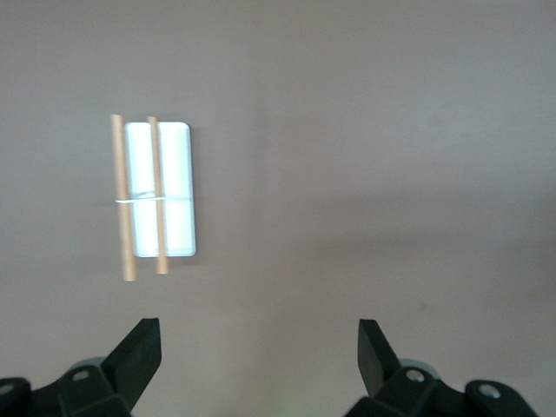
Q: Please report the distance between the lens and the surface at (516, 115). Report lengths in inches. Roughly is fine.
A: About 25 in from the camera.
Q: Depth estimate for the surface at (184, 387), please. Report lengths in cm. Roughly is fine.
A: Estimated at 67 cm.
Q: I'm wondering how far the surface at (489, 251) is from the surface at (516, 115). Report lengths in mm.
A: They're about 268 mm apart.
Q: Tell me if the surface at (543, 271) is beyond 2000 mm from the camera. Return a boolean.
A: False
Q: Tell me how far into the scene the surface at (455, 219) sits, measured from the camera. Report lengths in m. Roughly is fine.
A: The depth is 0.66 m.
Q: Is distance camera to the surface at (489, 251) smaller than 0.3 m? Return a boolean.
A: False
